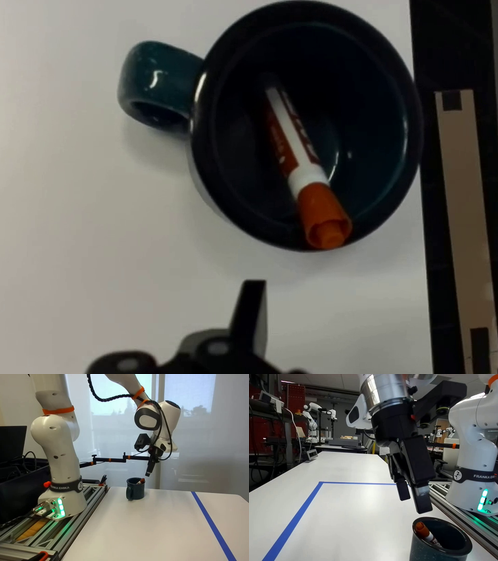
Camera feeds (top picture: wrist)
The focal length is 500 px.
how wide the cup at (373, 151) is in inches?
Answer:
4.1
